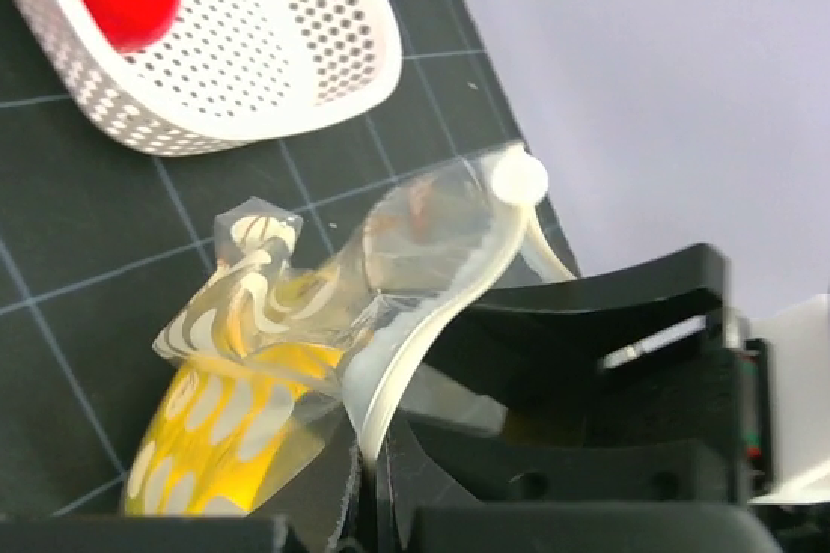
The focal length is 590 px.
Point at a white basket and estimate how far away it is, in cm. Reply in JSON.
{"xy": [259, 59], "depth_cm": 44.7}
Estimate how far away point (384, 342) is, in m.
0.13
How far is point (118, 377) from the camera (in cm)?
33.8
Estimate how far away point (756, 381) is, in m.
0.16
